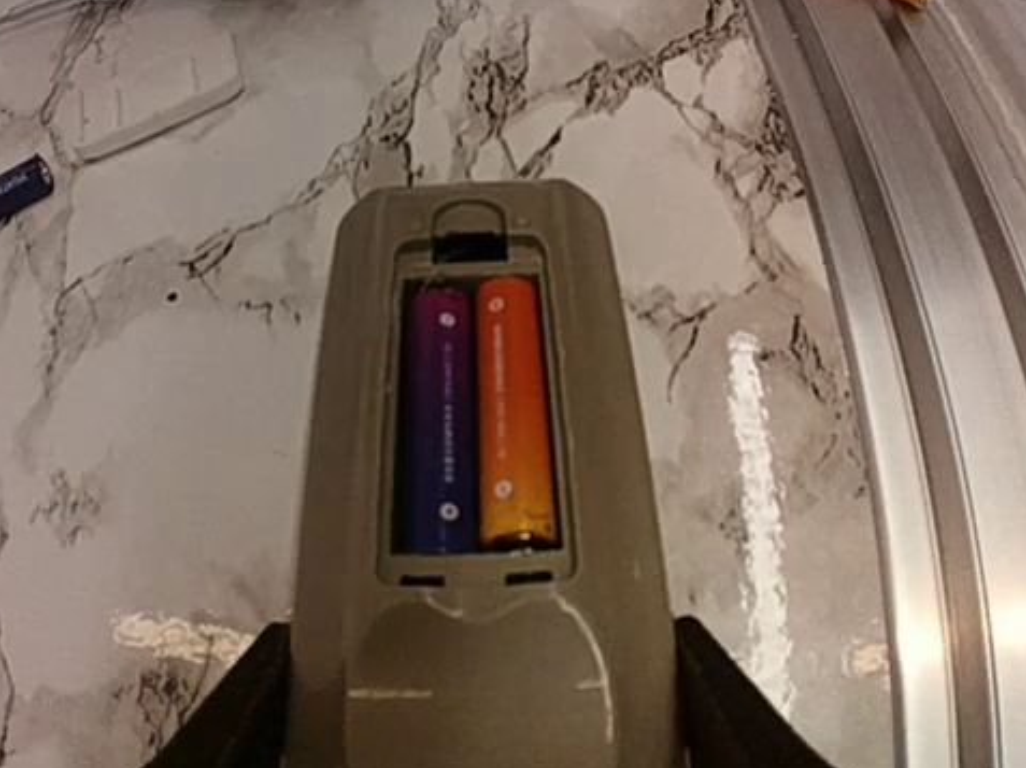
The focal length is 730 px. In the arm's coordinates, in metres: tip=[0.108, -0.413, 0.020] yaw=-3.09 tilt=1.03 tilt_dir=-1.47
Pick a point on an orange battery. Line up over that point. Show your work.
Orange battery: pixel (517, 448)
Going straight down, the gripper lands at: (483, 658)
Gap right in the image: about 0.006 m
Gap up in the image: about 0.026 m
Image right, in the arm's axes = (cos(yaw), sin(yaw)) = (cos(-3.09), sin(-3.09)) = (-0.999, -0.052)
Image up, in the arm's axes = (-sin(yaw), cos(yaw)) = (0.052, -0.999)
Move = gap right * image right + gap up * image up = 0.006 * (-0.999, -0.052) + 0.026 * (0.052, -0.999) = (-0.005, -0.026) m
New position = tip + move = (0.108, -0.413) + (-0.005, -0.026) = (0.103, -0.439) m
Distance to move = sqrt((-0.005)^2 + (-0.026)^2) = 0.026 m
Lined up to begin with (within 0.02 m)? 0.026 >= 0.02, so no
